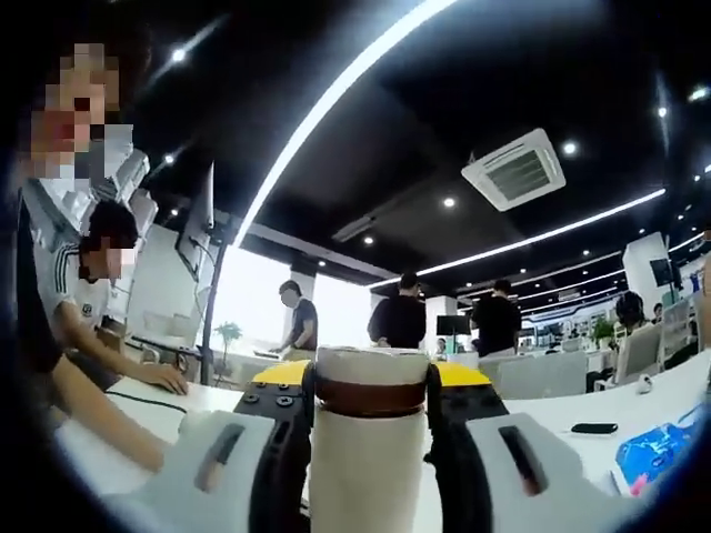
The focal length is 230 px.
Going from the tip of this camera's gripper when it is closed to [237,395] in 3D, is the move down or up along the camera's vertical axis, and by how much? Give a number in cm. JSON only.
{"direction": "down", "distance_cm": 38.6}

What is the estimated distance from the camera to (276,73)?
1473mm

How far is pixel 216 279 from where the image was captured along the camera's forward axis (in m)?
0.815

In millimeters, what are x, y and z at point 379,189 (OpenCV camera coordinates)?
(155, -894, 2900)

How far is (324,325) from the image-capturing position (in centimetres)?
484.9

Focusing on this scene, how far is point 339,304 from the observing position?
17.224 ft

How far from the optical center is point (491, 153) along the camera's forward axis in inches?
71.47

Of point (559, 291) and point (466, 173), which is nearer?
point (466, 173)

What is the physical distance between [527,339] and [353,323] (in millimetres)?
4536

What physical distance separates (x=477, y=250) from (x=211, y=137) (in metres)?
4.541

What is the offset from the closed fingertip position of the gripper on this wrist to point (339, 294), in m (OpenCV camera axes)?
(-0.653, 0.763, 5.228)

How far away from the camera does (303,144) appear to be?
90.70 inches

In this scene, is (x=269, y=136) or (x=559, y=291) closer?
(x=269, y=136)

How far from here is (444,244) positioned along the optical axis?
396.3 centimetres

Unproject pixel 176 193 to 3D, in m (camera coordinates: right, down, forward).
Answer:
(-3.221, -1.106, 2.859)

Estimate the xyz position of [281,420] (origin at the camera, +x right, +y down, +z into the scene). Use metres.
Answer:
(-0.029, 0.055, 0.063)

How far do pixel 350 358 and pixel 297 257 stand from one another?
4979 millimetres

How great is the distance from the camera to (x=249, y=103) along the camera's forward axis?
68.17 inches

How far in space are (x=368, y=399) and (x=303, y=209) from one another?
3.537m

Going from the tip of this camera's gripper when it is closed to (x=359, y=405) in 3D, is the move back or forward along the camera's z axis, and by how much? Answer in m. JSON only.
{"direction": "back", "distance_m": 0.034}

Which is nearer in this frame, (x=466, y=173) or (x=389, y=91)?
(x=389, y=91)

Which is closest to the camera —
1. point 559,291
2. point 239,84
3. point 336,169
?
point 239,84

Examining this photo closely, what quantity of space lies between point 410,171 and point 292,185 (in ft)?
5.089

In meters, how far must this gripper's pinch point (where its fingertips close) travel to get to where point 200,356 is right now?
0.936

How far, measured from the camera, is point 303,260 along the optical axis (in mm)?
4982

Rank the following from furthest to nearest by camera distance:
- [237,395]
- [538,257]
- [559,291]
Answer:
[559,291] → [538,257] → [237,395]

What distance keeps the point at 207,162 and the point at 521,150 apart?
3.643 meters
